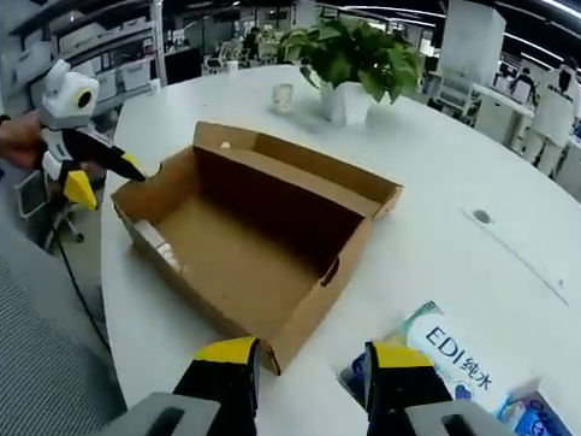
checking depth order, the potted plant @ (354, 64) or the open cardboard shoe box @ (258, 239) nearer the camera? The open cardboard shoe box.
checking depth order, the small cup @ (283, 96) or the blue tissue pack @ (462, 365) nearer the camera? The blue tissue pack.
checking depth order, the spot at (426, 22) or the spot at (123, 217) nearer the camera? The spot at (123, 217).
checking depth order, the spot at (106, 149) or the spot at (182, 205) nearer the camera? The spot at (106, 149).
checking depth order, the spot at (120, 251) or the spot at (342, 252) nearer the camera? The spot at (342, 252).
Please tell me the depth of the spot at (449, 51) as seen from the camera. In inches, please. 135.6 inches.
